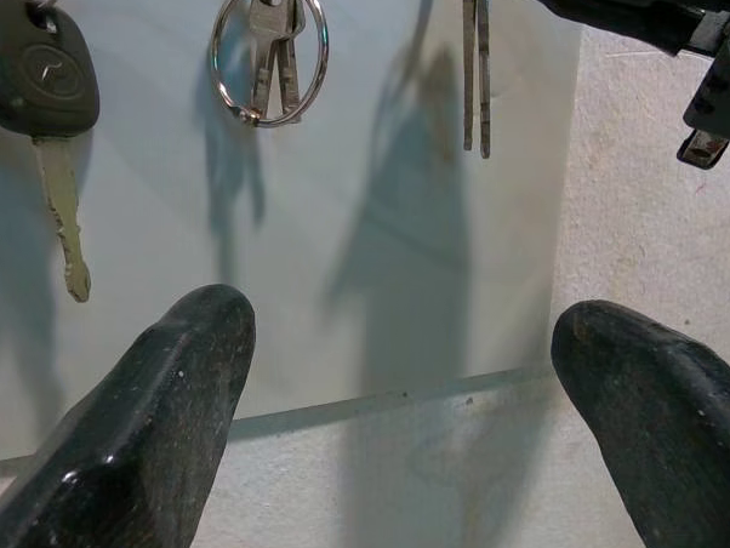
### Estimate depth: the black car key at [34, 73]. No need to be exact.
approx. 13 cm

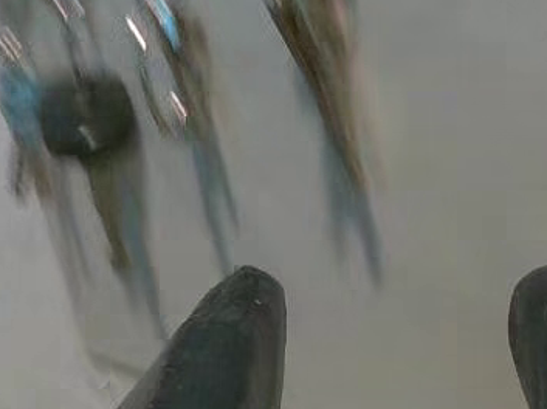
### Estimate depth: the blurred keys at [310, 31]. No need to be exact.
approx. 18 cm

